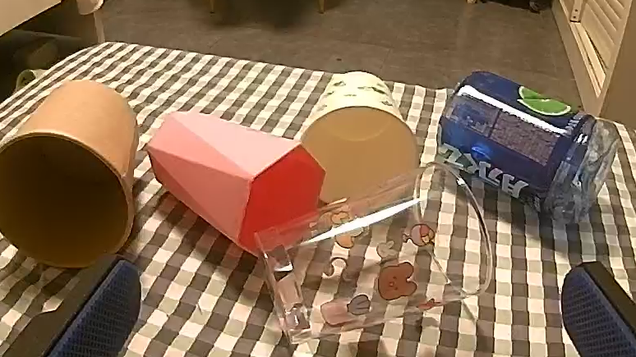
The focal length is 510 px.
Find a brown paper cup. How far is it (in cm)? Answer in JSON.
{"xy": [58, 187], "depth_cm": 27.9}
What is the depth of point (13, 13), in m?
1.210
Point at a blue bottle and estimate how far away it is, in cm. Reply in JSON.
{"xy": [506, 135], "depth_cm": 30.3}
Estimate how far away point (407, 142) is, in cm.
29.2
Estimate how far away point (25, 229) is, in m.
0.242
